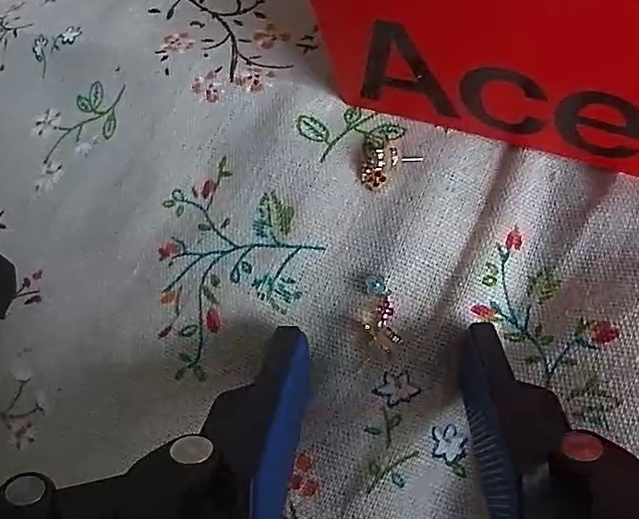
> What's the as-the-crow-flies distance from the spot at pixel 171,175 to the spot at pixel 403,381?
(A) 16.0 cm
(B) 8.2 cm
(B) 8.2 cm
> I want to know how far the spot at pixel 145,133 is from the camera.
(A) 50.7 cm
(B) 15.8 cm
(C) 91.0 cm
(D) 28.3 cm
(B) 15.8 cm
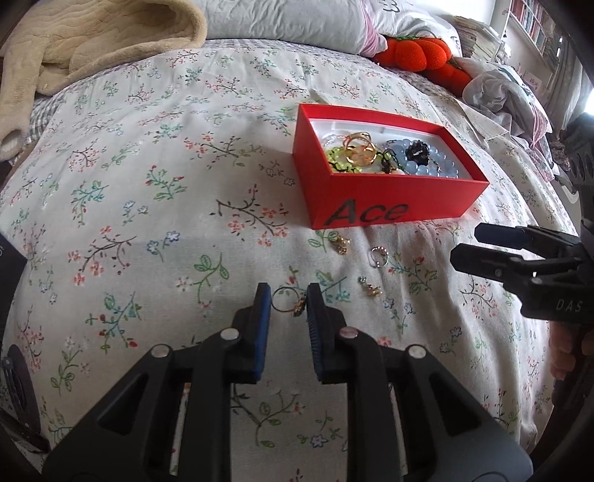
> What's the as-the-crow-flies distance from the spot at pixel 246,398 to the spot at pixel 293,78?
(A) 394.4 cm
(B) 43.0 cm
(C) 90.0 cm
(D) 188.4 cm
(B) 43.0 cm
> I want to know how far the spot at pixel 246,398 is from the camera.
(A) 2.3 cm
(B) 4.7 cm
(C) 9.6 cm
(D) 19.9 cm
(C) 9.6 cm
